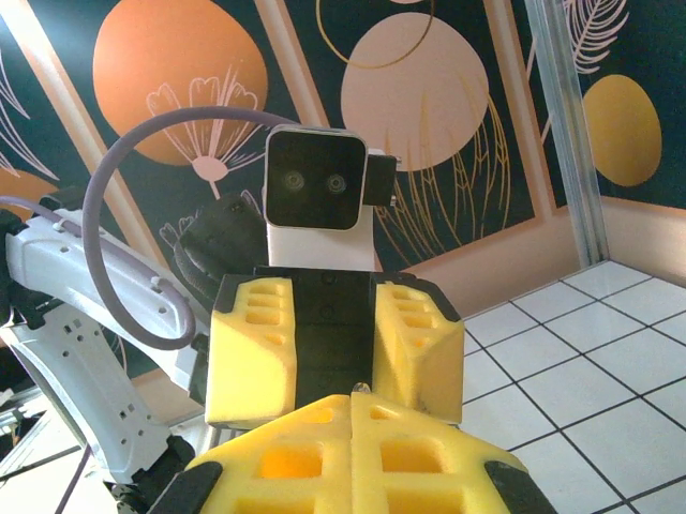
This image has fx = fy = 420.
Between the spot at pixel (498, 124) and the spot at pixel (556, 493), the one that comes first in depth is the spot at pixel (556, 493).
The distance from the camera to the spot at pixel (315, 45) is 675 millimetres.
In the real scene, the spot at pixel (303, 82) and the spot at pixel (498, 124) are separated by 349 millimetres, point to point.
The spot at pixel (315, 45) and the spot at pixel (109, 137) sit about 361 millimetres from each other.
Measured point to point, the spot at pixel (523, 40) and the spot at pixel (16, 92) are 815 millimetres apart.
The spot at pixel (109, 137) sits 672 millimetres from the camera.
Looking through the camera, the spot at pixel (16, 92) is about 638 millimetres away.
